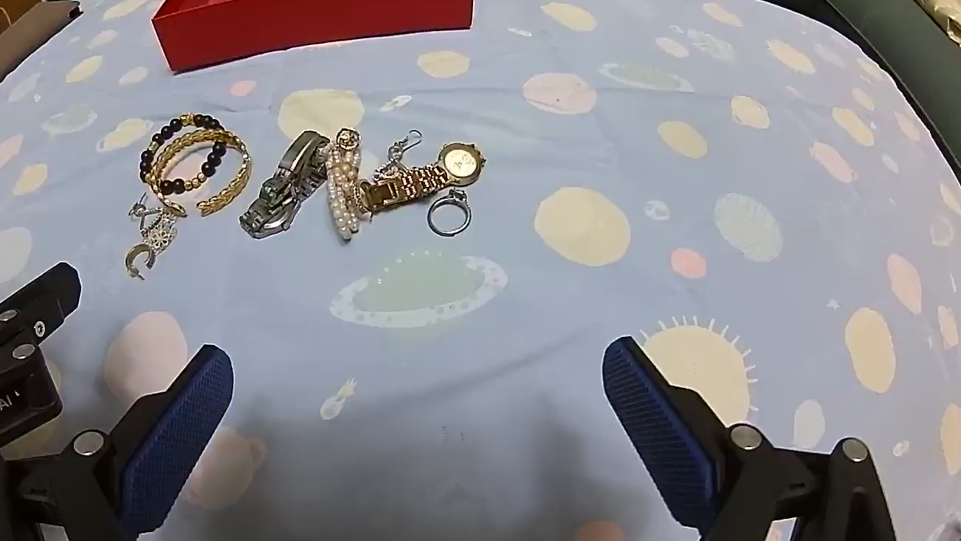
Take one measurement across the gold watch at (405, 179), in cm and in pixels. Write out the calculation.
Actual size ≈ 6.6 cm
Edges: (360, 192), (483, 157)
Size in the image = sqrt((483 - 360)^2 + (192 - 157)^2) = 128 px
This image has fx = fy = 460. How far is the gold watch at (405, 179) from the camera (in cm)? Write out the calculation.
Depth = focal length * actual size / size in the image = 460 * 6.6 / 128 = 23.7 cm
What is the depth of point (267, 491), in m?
0.137
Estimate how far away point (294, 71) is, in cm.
29.7
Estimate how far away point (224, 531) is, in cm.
12.6
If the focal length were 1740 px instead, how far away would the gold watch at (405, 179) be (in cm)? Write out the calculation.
Depth = focal length * actual size / size in the image = 1740 * 6.6 / 128 = 89.7 cm
